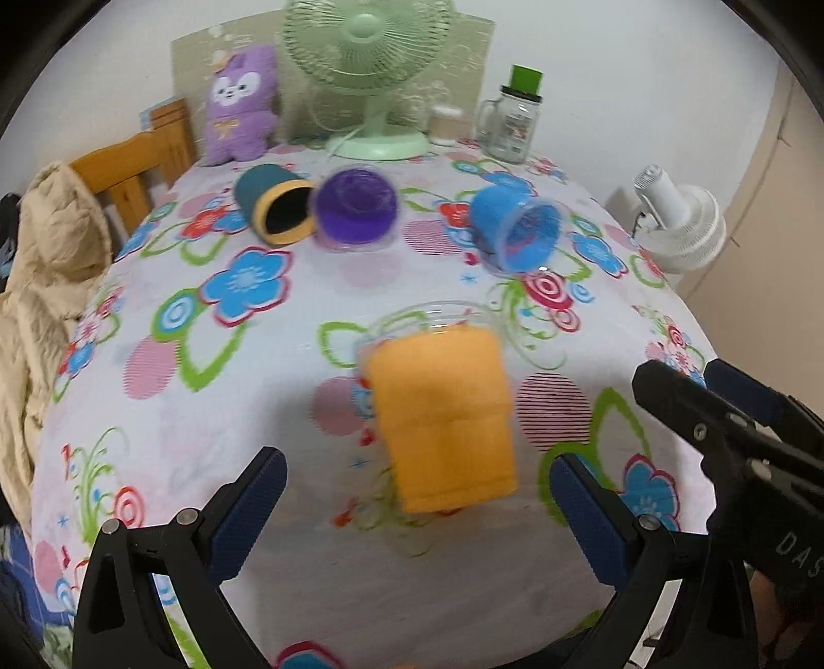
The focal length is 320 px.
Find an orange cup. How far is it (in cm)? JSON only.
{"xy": [443, 417], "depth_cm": 12.2}
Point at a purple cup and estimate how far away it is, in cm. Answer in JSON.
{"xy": [356, 209], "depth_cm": 28.3}
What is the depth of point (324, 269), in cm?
24.4
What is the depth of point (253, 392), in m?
0.176
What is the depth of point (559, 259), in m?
0.290
